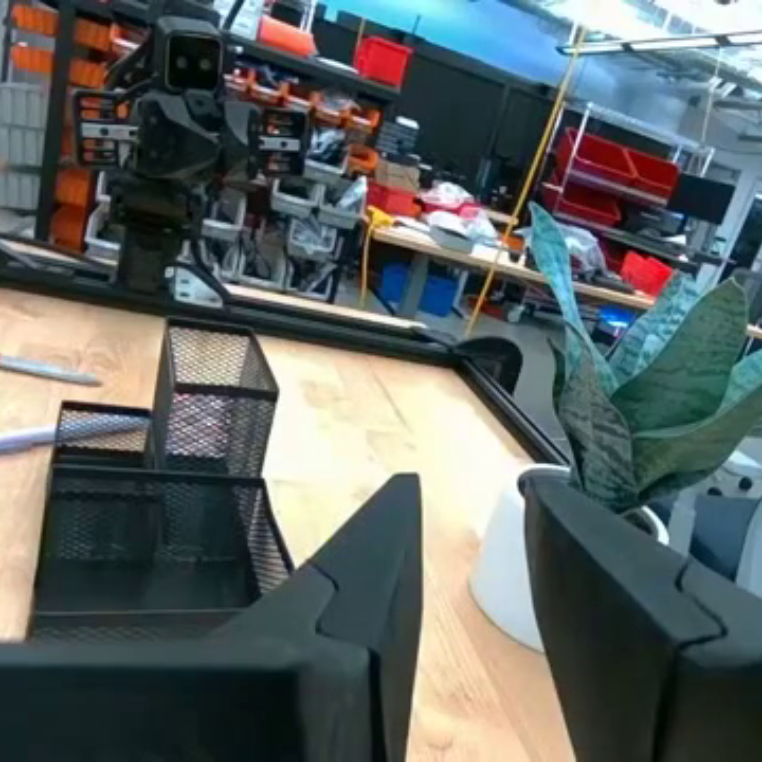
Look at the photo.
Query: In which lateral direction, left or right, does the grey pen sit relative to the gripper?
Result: left
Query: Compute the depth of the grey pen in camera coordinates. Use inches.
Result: 16.0 inches
